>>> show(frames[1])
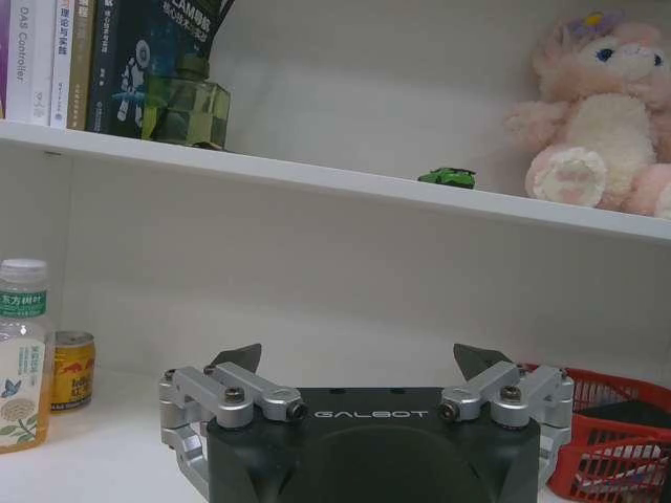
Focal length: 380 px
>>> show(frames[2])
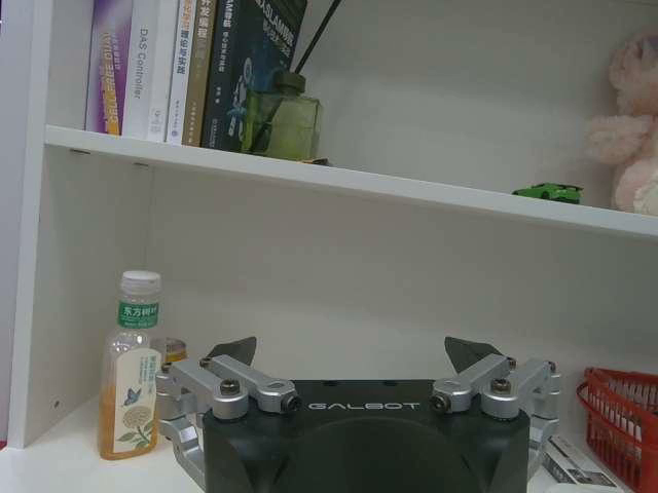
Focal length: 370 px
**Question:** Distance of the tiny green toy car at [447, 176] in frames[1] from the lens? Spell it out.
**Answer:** three hundred seventy millimetres

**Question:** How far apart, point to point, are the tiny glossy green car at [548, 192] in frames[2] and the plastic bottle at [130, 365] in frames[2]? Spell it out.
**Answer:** four hundred sixty millimetres

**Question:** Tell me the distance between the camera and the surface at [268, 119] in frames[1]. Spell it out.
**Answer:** five hundred forty-one millimetres

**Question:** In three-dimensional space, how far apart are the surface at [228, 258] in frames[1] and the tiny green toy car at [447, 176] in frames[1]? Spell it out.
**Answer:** three hundred thirty-five millimetres

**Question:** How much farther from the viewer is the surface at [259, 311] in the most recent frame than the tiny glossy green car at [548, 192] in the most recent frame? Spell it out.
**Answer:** one hundred ninety-five millimetres

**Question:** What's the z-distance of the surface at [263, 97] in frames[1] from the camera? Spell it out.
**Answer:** five hundred thirty-eight millimetres

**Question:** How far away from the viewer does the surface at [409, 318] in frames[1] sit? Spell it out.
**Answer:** five hundred sixty-three millimetres

